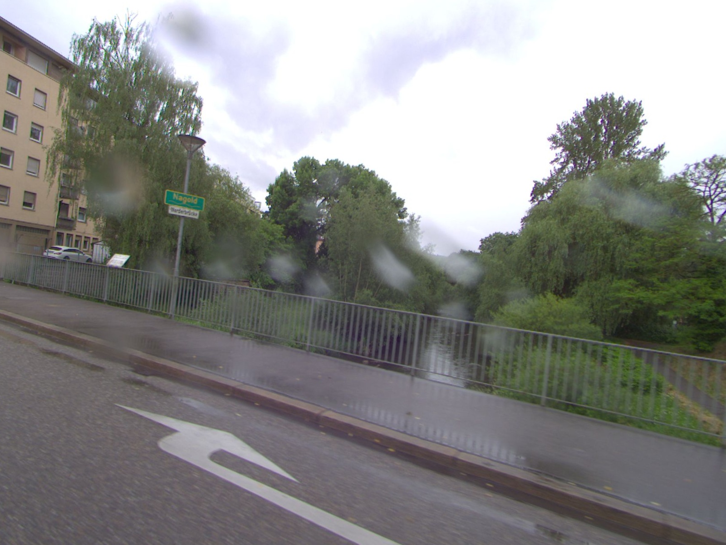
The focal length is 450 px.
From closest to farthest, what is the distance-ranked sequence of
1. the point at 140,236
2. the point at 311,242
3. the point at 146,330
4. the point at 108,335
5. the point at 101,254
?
the point at 108,335 → the point at 146,330 → the point at 140,236 → the point at 101,254 → the point at 311,242

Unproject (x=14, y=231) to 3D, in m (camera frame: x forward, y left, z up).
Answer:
(36.52, 29.61, 3.33)

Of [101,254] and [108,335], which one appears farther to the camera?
[101,254]

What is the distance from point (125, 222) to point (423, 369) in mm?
27602

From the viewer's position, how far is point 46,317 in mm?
8603

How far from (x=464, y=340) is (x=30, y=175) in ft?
144

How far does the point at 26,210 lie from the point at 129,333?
3892 centimetres

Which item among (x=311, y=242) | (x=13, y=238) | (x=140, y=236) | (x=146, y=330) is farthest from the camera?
(x=311, y=242)

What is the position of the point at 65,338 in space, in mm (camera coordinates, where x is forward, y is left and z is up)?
(7182, 4965, -1060)

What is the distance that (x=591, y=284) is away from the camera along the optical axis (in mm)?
46382

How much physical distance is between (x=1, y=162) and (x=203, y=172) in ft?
58.7

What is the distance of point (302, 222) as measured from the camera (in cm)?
6989

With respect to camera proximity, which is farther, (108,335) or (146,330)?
(146,330)

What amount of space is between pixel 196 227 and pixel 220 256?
1243 cm

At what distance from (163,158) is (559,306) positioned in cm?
2724

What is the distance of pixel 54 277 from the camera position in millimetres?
13066

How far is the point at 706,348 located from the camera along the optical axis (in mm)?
37819

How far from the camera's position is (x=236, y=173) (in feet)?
134

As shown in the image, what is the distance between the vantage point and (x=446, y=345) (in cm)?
727

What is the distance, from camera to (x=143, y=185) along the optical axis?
92.5 ft

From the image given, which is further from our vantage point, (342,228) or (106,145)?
(342,228)

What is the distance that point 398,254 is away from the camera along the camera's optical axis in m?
42.1

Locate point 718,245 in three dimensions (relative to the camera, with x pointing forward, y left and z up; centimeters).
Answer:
(4008, -3033, 220)
